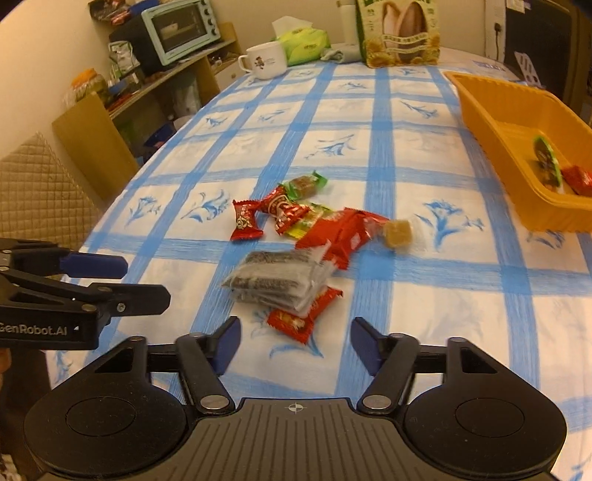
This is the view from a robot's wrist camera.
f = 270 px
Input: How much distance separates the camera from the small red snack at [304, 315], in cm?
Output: 17.6 cm from the camera.
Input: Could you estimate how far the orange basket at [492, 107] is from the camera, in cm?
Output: I'd estimate 29.0 cm.
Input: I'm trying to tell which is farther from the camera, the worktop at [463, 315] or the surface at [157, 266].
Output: The surface at [157, 266] is farther.
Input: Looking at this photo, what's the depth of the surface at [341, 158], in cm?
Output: I'd say 30.1 cm.
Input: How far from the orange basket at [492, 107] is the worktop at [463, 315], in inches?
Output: Roughly 13.3 in in a straight line.
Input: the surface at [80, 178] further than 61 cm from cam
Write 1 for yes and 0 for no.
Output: 1
